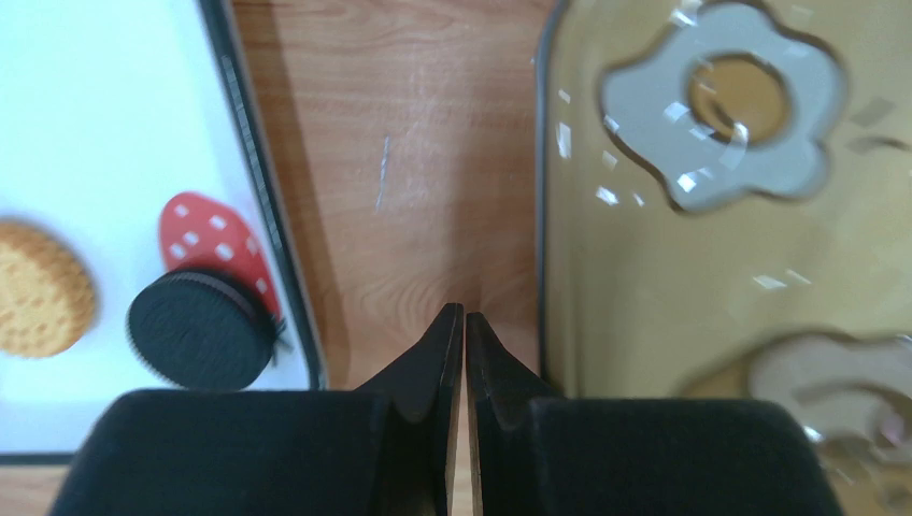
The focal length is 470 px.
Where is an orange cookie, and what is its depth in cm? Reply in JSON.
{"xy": [45, 285], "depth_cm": 14.9}
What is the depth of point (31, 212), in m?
0.151
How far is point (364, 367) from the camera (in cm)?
16.8
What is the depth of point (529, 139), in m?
0.130
